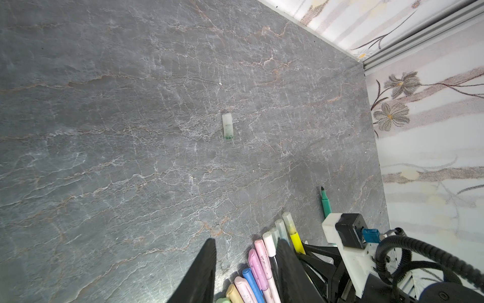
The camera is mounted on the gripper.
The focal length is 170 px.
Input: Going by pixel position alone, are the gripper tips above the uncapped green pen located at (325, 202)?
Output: No.
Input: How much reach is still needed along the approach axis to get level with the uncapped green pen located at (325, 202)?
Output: Roughly 21.9 centimeters.
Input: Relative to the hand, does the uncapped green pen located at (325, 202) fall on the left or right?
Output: Right.
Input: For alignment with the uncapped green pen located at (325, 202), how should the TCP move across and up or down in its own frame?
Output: Right by 17.4 centimeters; down by 17.4 centimeters.
